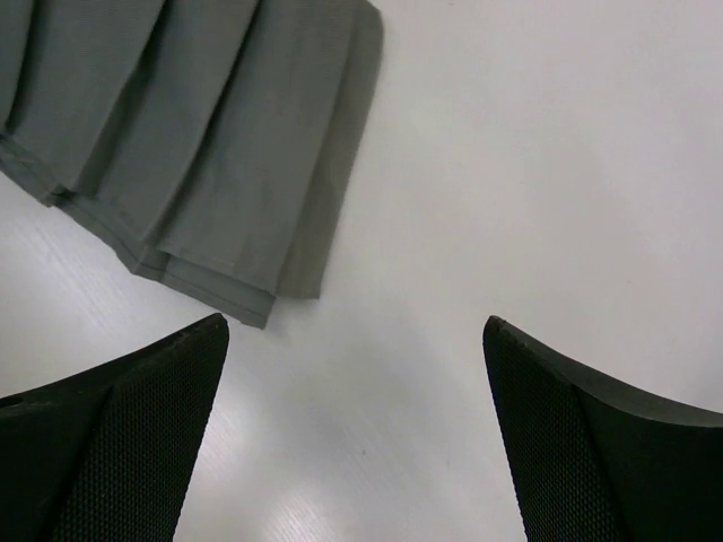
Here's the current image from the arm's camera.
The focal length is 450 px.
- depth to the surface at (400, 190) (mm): 330
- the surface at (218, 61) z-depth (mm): 237
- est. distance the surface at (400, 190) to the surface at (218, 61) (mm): 150
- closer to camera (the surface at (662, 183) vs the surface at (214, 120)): surface at (214, 120)
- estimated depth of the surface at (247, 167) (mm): 248
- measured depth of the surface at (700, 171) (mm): 373
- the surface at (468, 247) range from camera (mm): 345
